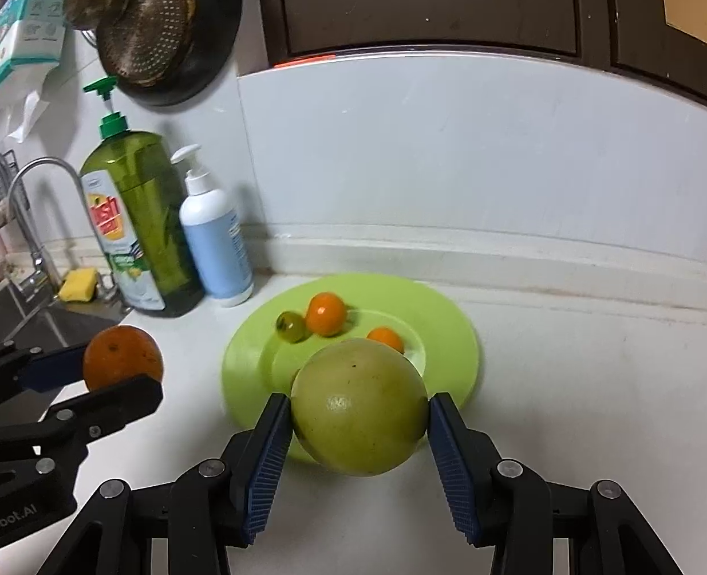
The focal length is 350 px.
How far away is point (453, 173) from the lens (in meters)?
0.337

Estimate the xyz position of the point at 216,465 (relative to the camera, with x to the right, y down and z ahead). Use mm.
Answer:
(-35, 44, 76)

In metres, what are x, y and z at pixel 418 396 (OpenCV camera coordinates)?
(0.021, 0.035, 0.110)

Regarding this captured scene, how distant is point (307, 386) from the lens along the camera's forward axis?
11.3 cm

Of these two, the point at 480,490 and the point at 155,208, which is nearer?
the point at 480,490

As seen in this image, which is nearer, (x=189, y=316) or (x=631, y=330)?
(x=631, y=330)

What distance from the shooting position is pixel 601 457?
19.4 centimetres

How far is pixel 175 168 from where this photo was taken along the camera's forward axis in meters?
0.358

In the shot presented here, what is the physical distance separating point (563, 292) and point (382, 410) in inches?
13.57

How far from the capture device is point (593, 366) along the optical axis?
267 millimetres

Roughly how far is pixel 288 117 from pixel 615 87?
340 millimetres

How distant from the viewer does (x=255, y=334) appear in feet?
1.083

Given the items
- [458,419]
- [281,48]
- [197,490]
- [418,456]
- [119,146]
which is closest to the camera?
[197,490]

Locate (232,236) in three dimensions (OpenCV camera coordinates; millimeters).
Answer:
(-130, -55, 361)

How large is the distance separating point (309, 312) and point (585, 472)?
10.61 inches

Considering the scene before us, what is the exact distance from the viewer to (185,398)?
0.950 feet

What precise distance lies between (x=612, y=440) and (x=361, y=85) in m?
0.387

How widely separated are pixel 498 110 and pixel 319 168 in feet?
0.651

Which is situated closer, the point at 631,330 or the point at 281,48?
the point at 631,330

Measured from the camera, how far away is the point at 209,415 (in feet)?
0.892

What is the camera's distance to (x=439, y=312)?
1.072 feet

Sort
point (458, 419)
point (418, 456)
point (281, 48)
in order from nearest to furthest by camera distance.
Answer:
1. point (458, 419)
2. point (418, 456)
3. point (281, 48)

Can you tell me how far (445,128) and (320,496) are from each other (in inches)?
13.10
